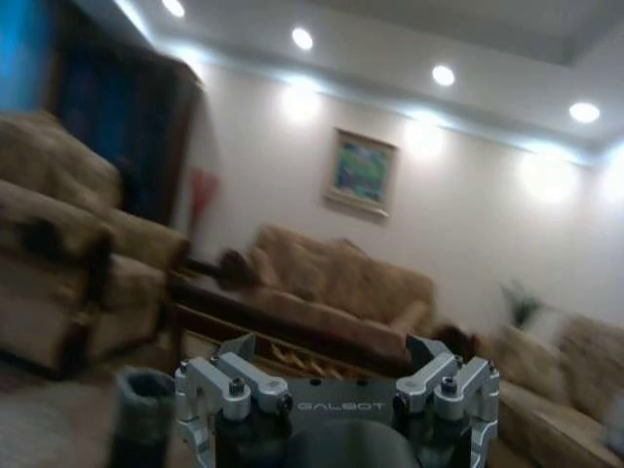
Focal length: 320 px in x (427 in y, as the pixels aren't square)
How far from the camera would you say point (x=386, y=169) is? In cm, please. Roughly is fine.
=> 376cm
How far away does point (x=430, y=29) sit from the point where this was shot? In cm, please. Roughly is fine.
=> 282cm
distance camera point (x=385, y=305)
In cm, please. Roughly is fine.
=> 331cm
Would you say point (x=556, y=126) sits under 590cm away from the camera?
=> Yes
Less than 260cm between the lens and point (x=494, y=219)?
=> No
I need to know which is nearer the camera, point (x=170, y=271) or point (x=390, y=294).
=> Point (x=170, y=271)
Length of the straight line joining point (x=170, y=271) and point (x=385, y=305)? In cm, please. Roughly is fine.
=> 208cm
